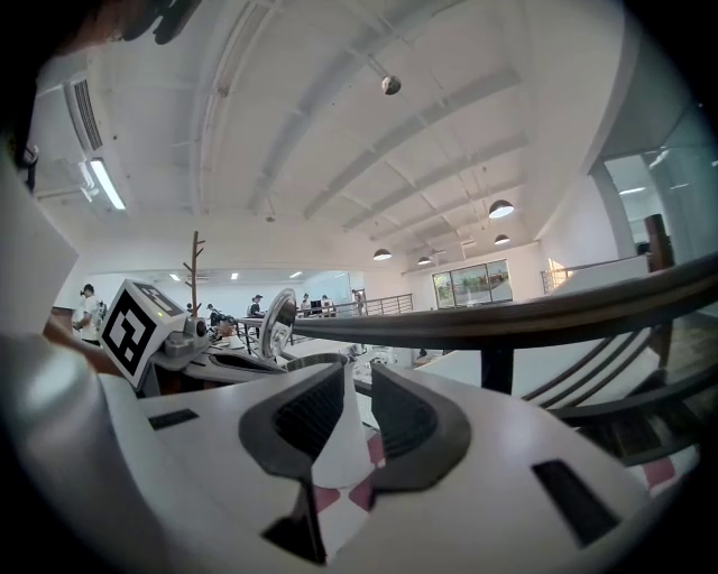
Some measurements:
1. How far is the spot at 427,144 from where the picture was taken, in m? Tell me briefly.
The spot at 427,144 sits about 2.57 m away.
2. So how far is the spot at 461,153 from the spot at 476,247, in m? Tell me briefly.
I'd say 3.36 m.
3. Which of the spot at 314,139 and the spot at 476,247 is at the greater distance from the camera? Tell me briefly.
Probably the spot at 476,247.
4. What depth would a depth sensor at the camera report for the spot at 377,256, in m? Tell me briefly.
Somewhere near 4.60 m.
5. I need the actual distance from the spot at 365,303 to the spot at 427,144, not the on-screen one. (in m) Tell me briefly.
Around 4.39 m.
